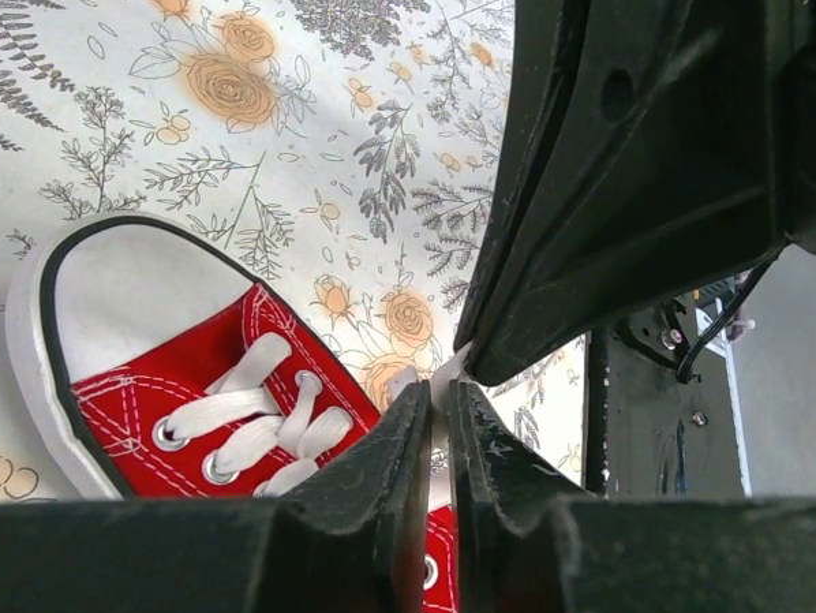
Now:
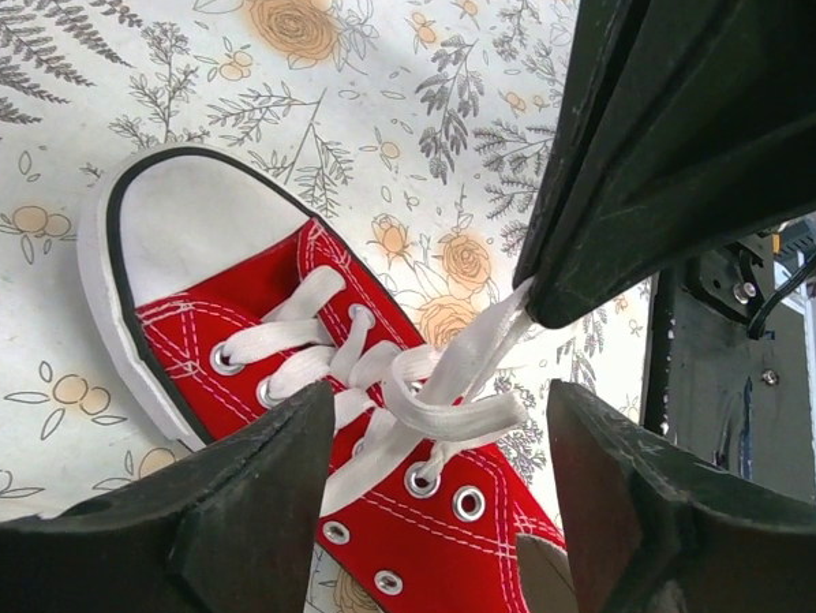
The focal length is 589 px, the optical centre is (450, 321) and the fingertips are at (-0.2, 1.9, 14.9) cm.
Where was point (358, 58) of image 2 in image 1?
[296, 121]
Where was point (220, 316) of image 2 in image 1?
[163, 389]
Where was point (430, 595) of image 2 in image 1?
out of view
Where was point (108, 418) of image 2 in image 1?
[35, 501]
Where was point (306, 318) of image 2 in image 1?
[252, 388]
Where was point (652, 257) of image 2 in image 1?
[574, 323]
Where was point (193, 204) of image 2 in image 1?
[133, 274]
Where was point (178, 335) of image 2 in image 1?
[117, 411]
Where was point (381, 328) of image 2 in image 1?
[328, 393]
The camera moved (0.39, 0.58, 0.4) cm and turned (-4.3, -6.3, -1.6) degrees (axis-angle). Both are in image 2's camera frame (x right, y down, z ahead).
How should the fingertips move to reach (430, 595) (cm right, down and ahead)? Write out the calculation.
Match in image 1: out of view, so can't triangulate
Estimated depth ≈ 16.5 cm
Right of the camera = (x - centre x) · depth / focal length = (430 - 450) · 16.5 / 589 = -0.6 cm
Down from the camera = (y - centre y) · depth / focal length = (595 - 321) · 16.5 / 589 = 7.7 cm
Offset = (right, down, depth) - fingertips = (-0.6, 7.7, 16.5) - (-0.2, 1.9, 14.9) = (-0.4, 5.8, 1.6) cm
If I closed now, would that point be between the fingertips? no
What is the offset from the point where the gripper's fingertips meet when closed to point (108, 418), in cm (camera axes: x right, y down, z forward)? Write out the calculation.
Match in image 1: (35, 501)
Lens distortion: small, but the shift is too small to rely on once the turn is undone
Estimated depth ≈ 18.6 cm
Right of the camera = (x - centre x) · depth / focal length = (108 - 450) · 18.6 / 589 = -10.8 cm
Down from the camera = (y - centre y) · depth / focal length = (418 - 321) · 18.6 / 589 = 3.1 cm
Offset = (right, down, depth) - fingertips = (-10.8, 3.1, 18.6) - (-0.2, 1.9, 14.9) = (-10.6, 1.2, 3.7) cm
If I closed now, would that point be between the fingertips? no
